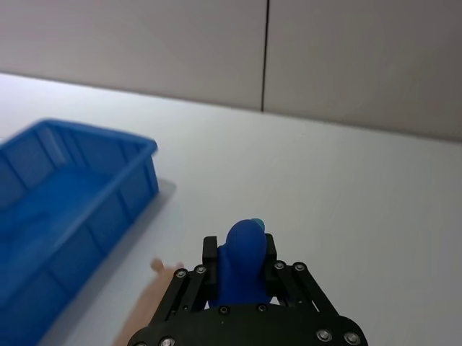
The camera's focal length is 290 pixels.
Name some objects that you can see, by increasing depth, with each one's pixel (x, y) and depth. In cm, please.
- beige toy: [149, 300], 21.2 cm
- blue plastic bin: [69, 192], 36.4 cm

